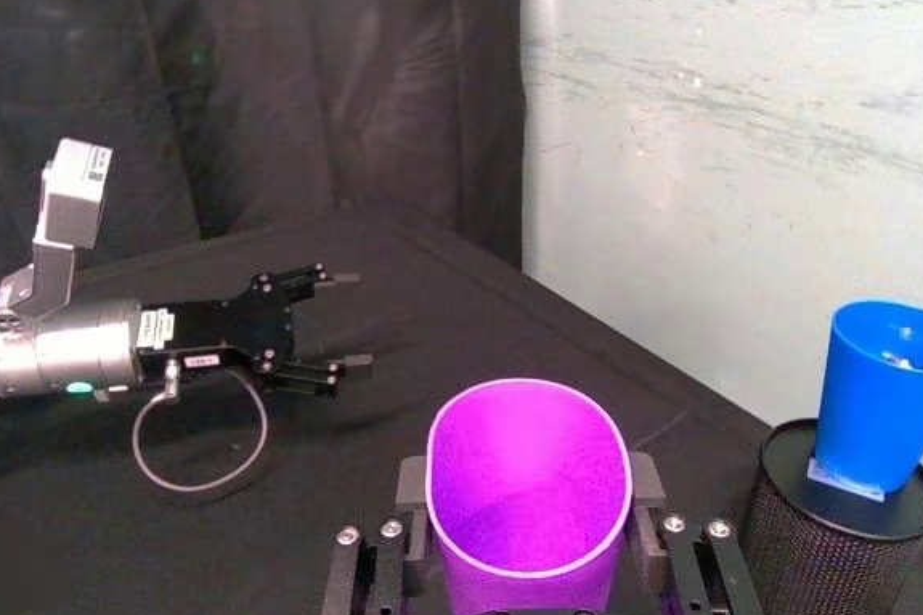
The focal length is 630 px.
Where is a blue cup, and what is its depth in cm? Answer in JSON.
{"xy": [890, 387], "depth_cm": 28.0}
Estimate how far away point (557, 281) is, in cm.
116.3
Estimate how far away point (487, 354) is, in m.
0.591
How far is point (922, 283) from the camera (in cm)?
61.9
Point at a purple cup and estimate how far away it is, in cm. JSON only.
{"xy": [532, 485], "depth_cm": 17.4}
